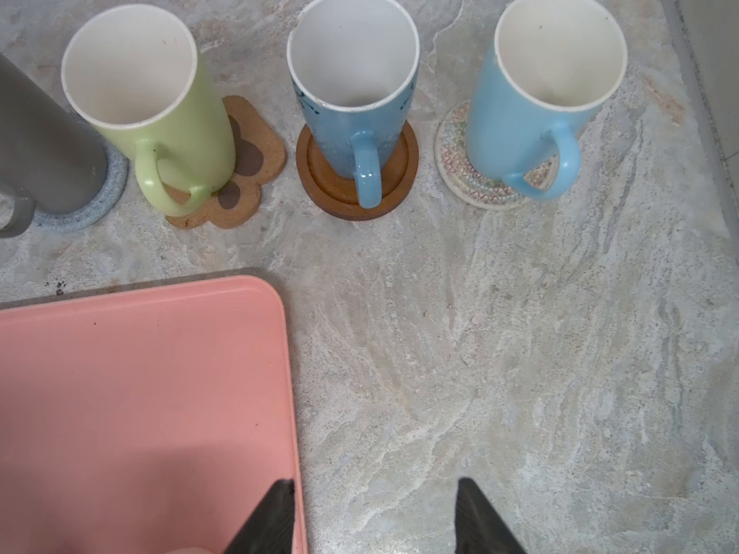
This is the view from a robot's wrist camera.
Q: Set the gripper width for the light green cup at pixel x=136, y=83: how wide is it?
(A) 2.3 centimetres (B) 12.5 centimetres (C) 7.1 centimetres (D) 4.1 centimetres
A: C
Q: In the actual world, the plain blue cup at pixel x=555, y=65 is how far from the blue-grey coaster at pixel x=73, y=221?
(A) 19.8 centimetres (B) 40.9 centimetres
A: B
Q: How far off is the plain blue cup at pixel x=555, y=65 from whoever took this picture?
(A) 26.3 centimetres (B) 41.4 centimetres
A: A
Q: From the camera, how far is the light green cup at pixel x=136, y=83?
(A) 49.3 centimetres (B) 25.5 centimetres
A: B
